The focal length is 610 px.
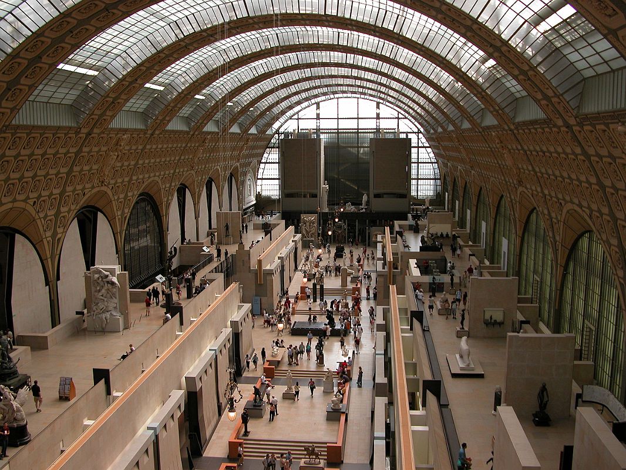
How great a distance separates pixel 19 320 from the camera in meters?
26.0

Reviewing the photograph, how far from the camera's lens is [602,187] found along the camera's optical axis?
1911 centimetres

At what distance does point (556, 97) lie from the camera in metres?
19.1

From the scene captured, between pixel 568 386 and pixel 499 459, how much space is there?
574cm

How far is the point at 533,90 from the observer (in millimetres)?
20656

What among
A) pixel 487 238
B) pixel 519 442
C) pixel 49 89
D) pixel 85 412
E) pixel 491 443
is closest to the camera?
pixel 519 442

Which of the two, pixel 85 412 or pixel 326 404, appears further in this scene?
pixel 326 404

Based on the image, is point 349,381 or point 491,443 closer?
point 491,443

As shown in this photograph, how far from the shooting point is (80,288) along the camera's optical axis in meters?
31.9

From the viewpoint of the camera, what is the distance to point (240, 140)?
63.2 meters

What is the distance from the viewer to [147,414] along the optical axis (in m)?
20.3

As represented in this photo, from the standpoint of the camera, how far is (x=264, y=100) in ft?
200

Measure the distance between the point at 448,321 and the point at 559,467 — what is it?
12.4 meters

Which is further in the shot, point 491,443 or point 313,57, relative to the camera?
point 313,57

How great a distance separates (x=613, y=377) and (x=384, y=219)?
1925 inches

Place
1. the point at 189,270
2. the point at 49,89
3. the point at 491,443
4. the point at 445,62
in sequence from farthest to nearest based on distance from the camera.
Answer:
1. the point at 189,270
2. the point at 445,62
3. the point at 49,89
4. the point at 491,443

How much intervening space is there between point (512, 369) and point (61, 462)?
12083mm

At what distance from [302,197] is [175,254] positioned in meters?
24.4

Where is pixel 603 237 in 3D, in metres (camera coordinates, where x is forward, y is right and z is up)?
(20.59, 9.82, -0.09)

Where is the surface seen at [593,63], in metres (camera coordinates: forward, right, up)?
(17.22, 7.95, 4.84)

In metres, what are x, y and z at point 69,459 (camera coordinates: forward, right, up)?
(14.95, -5.98, -5.50)

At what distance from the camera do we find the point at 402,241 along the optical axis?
45.3 meters

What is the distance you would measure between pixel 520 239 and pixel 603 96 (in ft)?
57.6
